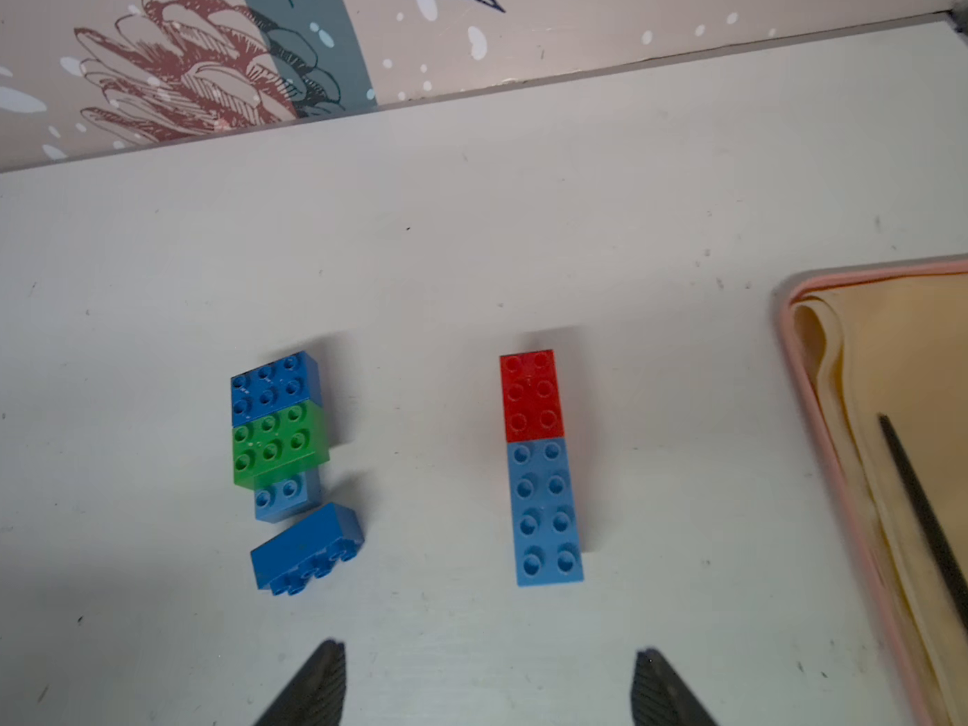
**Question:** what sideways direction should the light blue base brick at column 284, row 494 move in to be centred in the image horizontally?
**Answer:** Right

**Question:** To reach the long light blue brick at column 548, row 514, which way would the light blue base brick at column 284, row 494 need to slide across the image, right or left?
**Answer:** Right

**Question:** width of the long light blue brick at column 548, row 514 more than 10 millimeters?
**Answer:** Yes

